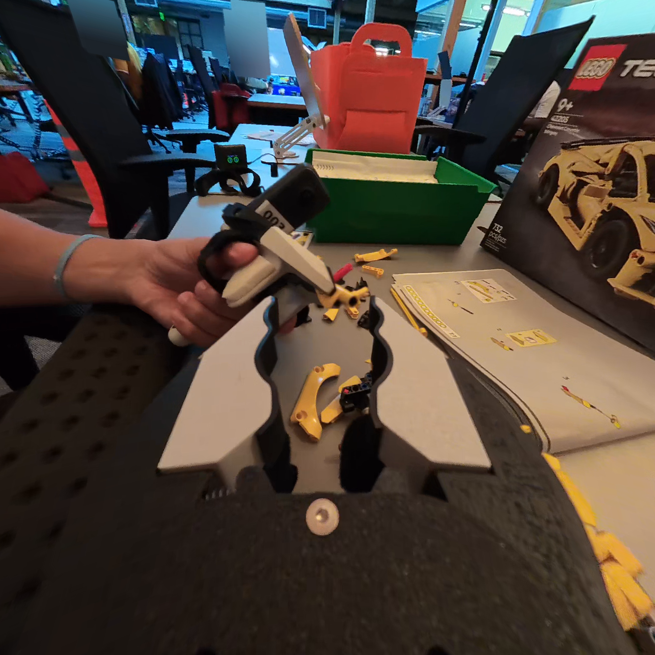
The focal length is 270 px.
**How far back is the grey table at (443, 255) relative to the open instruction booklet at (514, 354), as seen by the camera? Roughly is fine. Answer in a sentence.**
In this image, the grey table at (443, 255) is behind the open instruction booklet at (514, 354) by roughly 18 centimetres.

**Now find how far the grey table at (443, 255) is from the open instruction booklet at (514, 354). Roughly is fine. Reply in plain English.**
Straight-line distance, the open instruction booklet at (514, 354) to the grey table at (443, 255): 24 centimetres.

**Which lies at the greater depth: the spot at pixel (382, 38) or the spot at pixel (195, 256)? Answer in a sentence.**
From the camera's viewpoint, the farther of the spot at pixel (382, 38) and the spot at pixel (195, 256) is the spot at pixel (382, 38).

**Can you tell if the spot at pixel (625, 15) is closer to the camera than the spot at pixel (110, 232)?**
no

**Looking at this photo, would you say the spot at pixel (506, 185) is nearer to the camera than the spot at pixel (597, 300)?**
no

